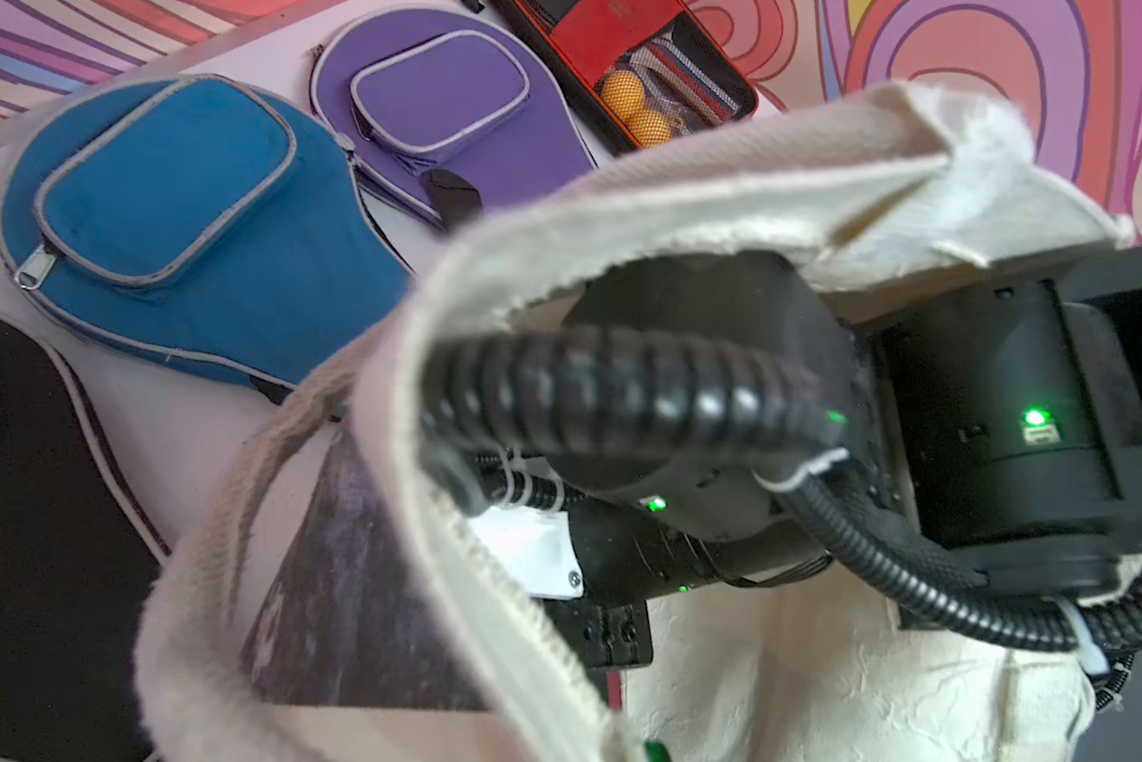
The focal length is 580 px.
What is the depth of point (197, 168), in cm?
36.1
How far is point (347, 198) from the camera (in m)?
0.397
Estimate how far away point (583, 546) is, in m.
0.227
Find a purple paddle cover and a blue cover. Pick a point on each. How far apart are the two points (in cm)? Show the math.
Purple paddle cover: pixel (451, 102), depth ≈ 46.6 cm
Blue cover: pixel (226, 268), depth ≈ 35.8 cm
Gap in the image plane ≈ 19.0 cm
Depth gap = 46.6 − 35.8 = 10.8 cm
Distance = √(gap in the image plane² + depth gap²) = √(19.0² + 10.8²) = 21.9 cm
